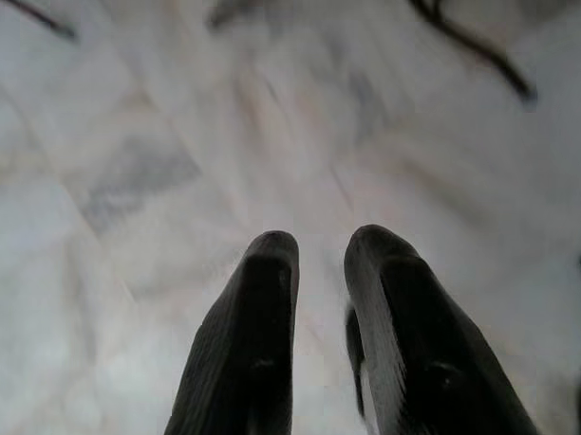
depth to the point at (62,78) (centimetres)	88.6
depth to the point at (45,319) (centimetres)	79.0
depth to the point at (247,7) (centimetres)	84.4
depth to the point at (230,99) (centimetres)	80.5
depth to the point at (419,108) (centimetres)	78.0
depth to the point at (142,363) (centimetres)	72.0
